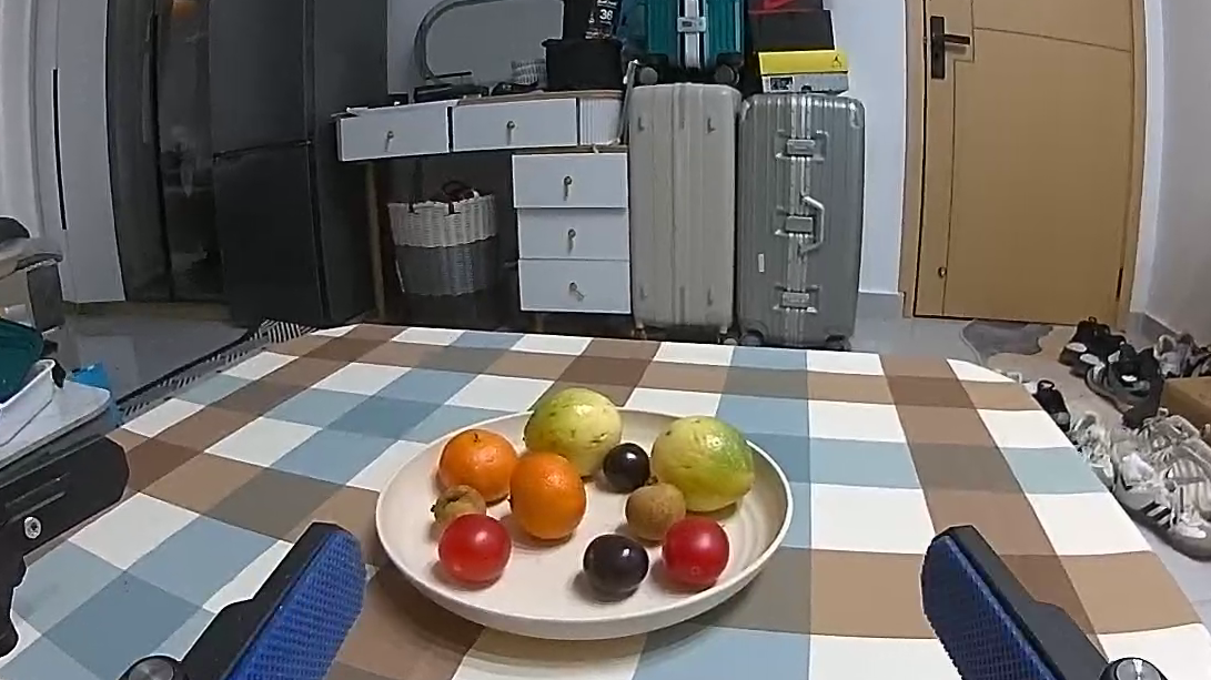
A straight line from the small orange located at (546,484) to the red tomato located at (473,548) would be 5 cm long.
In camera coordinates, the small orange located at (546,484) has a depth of 31 cm.
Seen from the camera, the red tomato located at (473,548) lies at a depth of 28 cm.
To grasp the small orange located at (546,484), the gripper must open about 4 cm.
